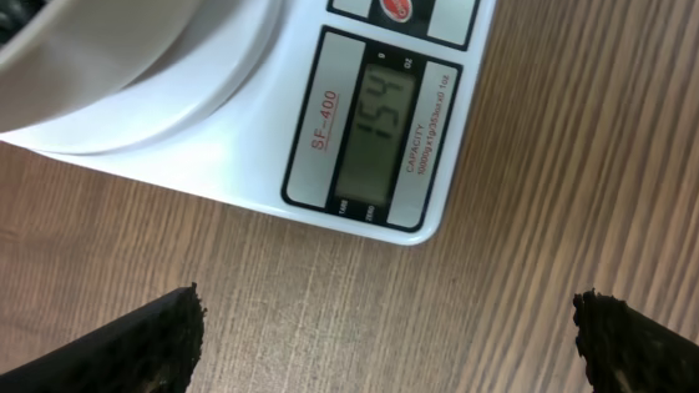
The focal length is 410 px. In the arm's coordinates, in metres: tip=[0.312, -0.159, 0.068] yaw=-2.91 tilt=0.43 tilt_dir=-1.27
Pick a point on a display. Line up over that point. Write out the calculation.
Display: pixel (373, 131)
Where the gripper would land: (403, 243)
Offset right in the image ≈ -0.012 m
Offset up in the image ≈ 0.047 m
Image right, in the arm's axes = (cos(yaw), sin(yaw)) = (cos(-2.91), sin(-2.91)) = (-0.973, -0.230)
Image up, in the arm's axes = (-sin(yaw), cos(yaw)) = (0.230, -0.973)
Move = offset right · image right + offset up · image up = -0.012 · (-0.973, -0.230) + 0.047 · (0.230, -0.973) = (0.022, -0.043) m
Target = tip + move = (0.312, -0.159) + (0.022, -0.043) = (0.334, -0.202) m
Distance to move = √(0.022² + (-0.043)²) = 0.048 m
Already lined up (within 0.02 m)? 0.048 ≥ 0.02, so no
